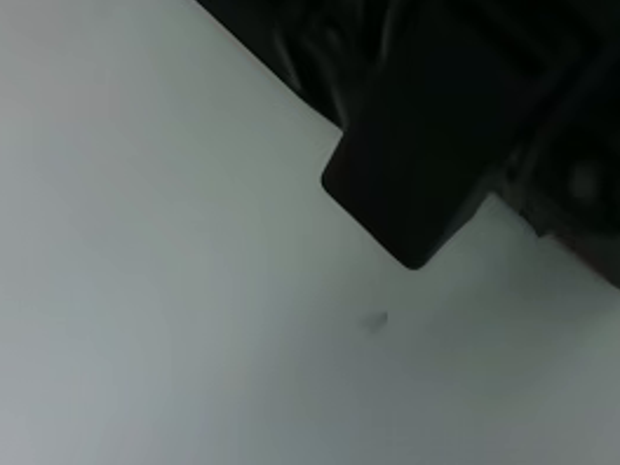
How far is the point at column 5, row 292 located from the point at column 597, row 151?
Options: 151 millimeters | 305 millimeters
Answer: 151 millimeters
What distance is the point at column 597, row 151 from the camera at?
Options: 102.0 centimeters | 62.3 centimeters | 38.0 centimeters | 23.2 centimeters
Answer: 23.2 centimeters
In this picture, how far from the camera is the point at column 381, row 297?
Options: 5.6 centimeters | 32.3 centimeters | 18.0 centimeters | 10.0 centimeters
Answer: 32.3 centimeters
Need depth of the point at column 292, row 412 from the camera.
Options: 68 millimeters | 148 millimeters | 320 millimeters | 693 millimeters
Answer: 320 millimeters
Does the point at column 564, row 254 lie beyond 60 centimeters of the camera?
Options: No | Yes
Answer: No
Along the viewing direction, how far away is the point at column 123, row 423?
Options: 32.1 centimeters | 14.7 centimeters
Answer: 32.1 centimeters
